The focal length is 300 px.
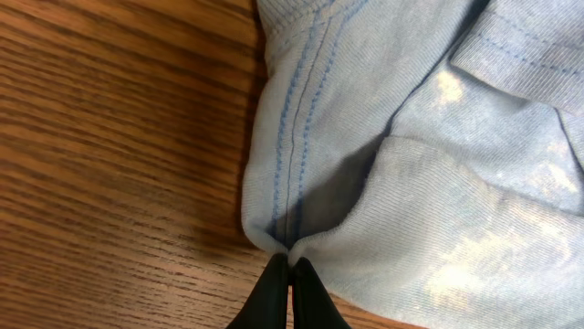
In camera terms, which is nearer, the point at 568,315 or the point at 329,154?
the point at 329,154

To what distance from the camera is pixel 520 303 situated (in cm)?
11.9

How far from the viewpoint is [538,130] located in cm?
10.2

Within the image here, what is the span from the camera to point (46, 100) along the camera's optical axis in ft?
0.289

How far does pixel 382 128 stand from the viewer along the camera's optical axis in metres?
0.098

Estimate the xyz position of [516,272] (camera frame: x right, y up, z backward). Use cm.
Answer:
(8.7, -4.2, -11.5)

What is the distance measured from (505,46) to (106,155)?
132mm

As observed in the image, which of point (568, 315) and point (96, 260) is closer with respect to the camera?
point (96, 260)

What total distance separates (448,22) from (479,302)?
0.347ft

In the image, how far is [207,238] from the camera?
0.337ft

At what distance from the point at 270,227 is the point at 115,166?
54 mm

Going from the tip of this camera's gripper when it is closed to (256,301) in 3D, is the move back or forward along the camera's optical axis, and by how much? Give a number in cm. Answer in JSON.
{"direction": "back", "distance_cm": 3.1}

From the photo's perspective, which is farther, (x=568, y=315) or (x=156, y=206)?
(x=568, y=315)

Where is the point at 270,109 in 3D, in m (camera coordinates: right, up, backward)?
(-0.007, 0.017, -0.092)

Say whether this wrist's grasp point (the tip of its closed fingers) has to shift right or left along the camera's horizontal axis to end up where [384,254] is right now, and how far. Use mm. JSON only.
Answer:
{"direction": "right", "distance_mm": 34}

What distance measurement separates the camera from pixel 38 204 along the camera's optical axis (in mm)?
95

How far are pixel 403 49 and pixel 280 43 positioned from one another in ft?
0.126

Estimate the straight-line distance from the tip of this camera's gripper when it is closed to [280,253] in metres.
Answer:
0.006

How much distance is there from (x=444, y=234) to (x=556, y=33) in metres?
0.075

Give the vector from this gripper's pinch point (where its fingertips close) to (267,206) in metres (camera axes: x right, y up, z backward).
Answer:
(-0.008, 0.020, -0.005)

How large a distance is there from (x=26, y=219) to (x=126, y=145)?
41 mm

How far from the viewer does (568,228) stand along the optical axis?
111 millimetres

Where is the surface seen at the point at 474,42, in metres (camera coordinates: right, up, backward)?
(0.057, 0.039, -0.093)

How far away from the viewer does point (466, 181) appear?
104mm

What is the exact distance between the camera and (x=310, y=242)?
104mm
